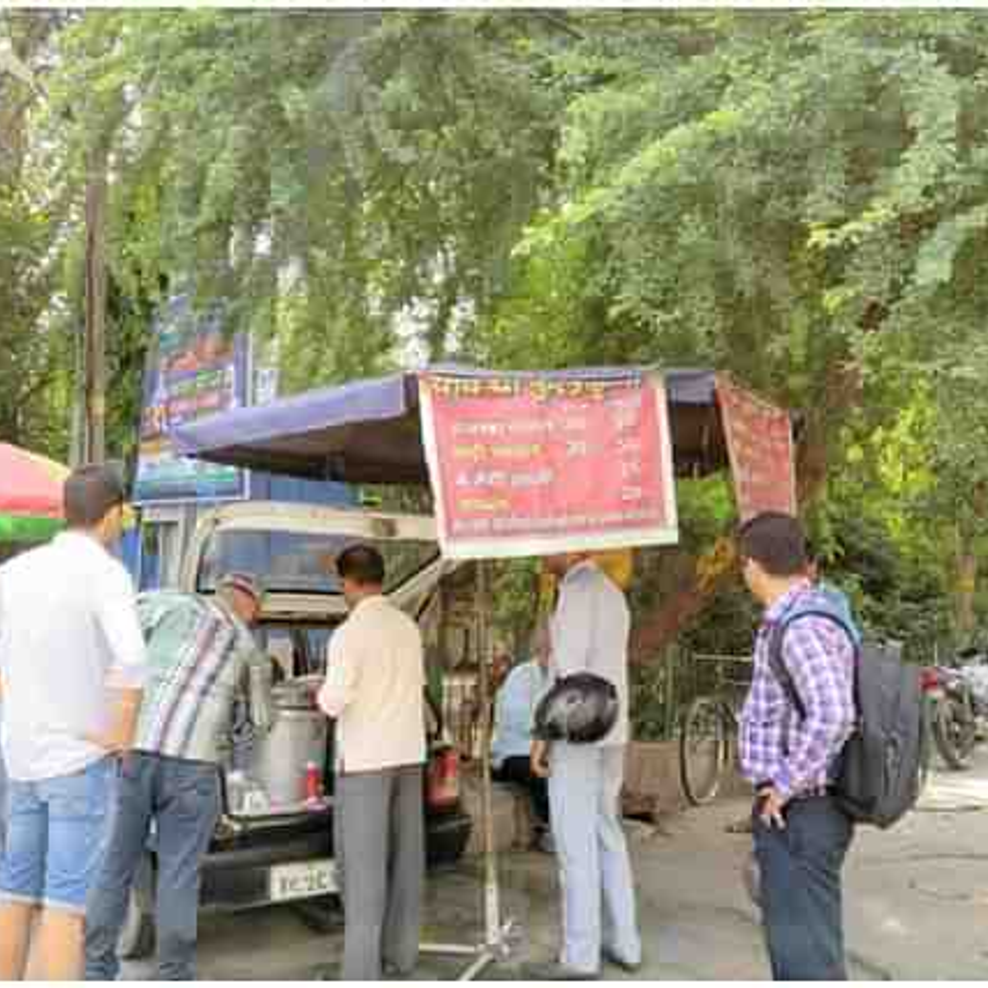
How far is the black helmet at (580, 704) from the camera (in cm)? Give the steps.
Endpoints: (535, 708), (619, 708)
Real size: about 33.7 cm
Size in the image = 619 - 535 = 84 px
Focal length: about 1150 px
Distance = focal length * real size / size in the image = 1150 * 33.7 / 84 = 461.4 cm
